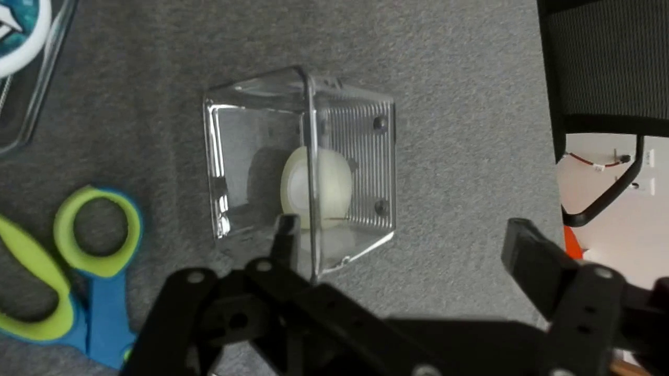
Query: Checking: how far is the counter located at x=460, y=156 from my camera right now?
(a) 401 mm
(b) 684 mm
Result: (a)
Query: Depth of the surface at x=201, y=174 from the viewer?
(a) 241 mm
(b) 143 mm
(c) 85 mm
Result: (a)
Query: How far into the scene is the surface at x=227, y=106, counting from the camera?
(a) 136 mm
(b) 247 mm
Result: (b)
